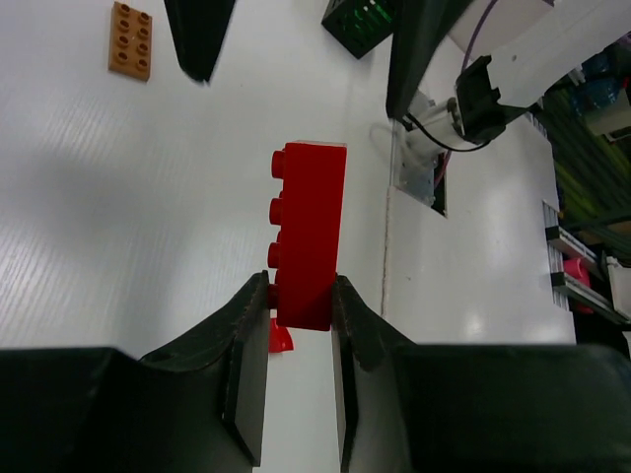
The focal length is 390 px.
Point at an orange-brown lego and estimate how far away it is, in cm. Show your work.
Pixel: (130, 33)
Edge pixels: (111, 40), (151, 42)
Apparent size = sqrt((151 - 111)^2 + (42 - 40)^2) = 40 px
Physical size: about 3.3 cm
Depth = focal length * physical size / apparent size = 390 * 3.3 / 40 = 32.2 cm
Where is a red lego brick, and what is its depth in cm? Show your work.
Pixel: (310, 168)
Edge pixels: (295, 327), (310, 143)
Apparent size = sqrt((310 - 295)^2 + (327 - 143)^2) = 185 px
Physical size: about 6.4 cm
Depth = focal length * physical size / apparent size = 390 * 6.4 / 185 = 13.5 cm
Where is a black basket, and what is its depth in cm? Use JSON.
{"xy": [360, 24], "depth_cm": 51.1}
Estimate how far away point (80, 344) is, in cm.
26.7
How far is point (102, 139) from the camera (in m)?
0.307
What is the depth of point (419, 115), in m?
0.569
